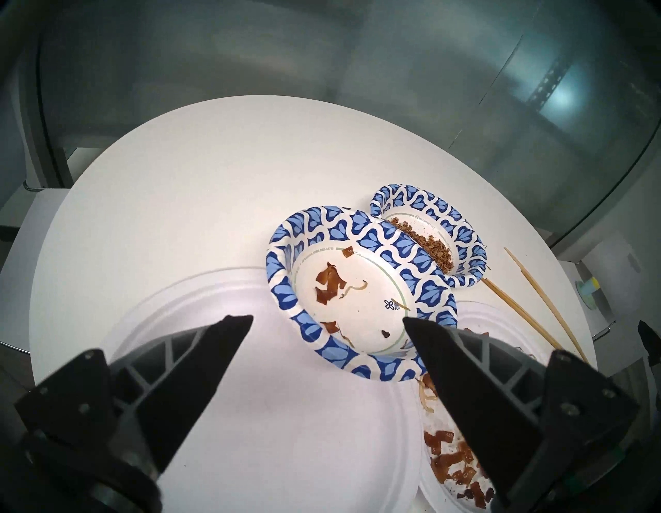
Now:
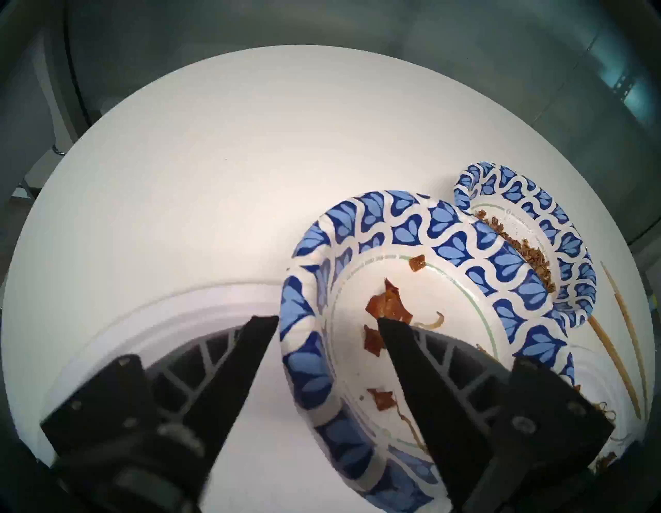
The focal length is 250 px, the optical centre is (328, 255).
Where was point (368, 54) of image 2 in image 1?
[308, 100]
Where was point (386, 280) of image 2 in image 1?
[328, 262]
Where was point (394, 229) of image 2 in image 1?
[329, 229]
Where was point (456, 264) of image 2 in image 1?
[373, 250]
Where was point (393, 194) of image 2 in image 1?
[326, 208]
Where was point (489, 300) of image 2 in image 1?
[397, 270]
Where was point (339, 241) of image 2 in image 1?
[295, 235]
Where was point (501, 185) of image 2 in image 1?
[408, 199]
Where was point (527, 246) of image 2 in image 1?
[431, 239]
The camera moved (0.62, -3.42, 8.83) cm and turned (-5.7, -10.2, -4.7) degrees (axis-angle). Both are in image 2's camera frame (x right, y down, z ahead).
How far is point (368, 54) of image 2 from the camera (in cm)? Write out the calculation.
Match in image 1: (308, 100)
Lens distortion: too large to triangulate
Estimated depth ~ 43.5 cm
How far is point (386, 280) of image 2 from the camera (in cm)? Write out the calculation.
Match in image 1: (328, 262)
Lens distortion: small
Corrected for the turn = (328, 262) rotated by (5.7, 10.2, 4.7) degrees = (373, 239)
Shift in y = 239 - 280 = -41 px
Pixels from centre = 239 - 255 = -16 px
Depth = (focal length * move down - pixels from centre * move ahead) / shift = (250 * (-3.42) - (-16) * 8.83) / (-41) = (-855 - (-141.28)) / (-41) = -713.72 / (-41) = 17.4 cm
